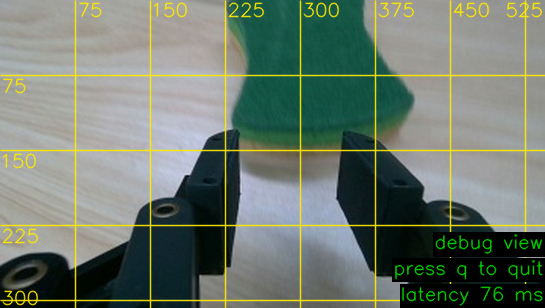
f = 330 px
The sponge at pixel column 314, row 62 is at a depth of 6 inches.
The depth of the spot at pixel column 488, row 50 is 7 inches.
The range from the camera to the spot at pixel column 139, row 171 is 6 inches.
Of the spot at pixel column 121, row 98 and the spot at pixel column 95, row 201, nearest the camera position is the spot at pixel column 95, row 201.
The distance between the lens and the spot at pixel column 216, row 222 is 3 inches.
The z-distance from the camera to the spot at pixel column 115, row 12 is 8 inches.
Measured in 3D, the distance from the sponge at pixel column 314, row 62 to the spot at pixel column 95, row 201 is 4 inches.
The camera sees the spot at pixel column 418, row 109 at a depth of 7 inches.
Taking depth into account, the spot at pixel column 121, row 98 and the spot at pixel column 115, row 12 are 3 inches apart.
